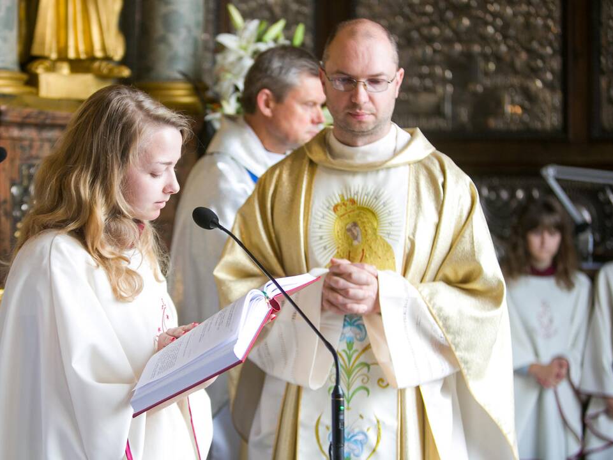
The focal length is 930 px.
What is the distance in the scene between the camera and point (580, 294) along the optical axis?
469cm

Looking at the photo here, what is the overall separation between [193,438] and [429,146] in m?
1.22

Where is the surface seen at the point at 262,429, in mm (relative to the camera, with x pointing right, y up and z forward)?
(-141, -631, 2963)

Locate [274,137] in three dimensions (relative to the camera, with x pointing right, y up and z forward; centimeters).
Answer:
(-13, 39, 391)

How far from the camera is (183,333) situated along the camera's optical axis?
7.05 feet

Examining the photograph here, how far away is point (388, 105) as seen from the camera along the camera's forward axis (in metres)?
2.85

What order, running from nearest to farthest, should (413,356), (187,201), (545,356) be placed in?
(413,356) < (187,201) < (545,356)

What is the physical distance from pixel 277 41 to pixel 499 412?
2.79m

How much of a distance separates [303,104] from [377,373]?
1403 mm

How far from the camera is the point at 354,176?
2.95 metres

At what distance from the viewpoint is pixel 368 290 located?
265cm

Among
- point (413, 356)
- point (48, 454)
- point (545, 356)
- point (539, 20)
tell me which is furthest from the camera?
point (539, 20)

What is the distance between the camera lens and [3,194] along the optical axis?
12.5ft

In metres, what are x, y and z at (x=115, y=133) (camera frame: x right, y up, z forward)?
(-0.44, 0.22, 2.16)

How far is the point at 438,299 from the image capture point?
2.72 m

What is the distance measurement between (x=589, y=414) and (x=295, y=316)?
233 centimetres

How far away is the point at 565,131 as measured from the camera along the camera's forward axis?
216 inches

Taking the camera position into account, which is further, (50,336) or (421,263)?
(421,263)

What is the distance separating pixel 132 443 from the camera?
6.76 feet

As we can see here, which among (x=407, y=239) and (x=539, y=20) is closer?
(x=407, y=239)

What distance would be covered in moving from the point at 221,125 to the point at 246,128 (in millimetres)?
132

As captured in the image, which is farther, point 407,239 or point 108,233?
point 407,239

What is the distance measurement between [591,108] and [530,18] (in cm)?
64
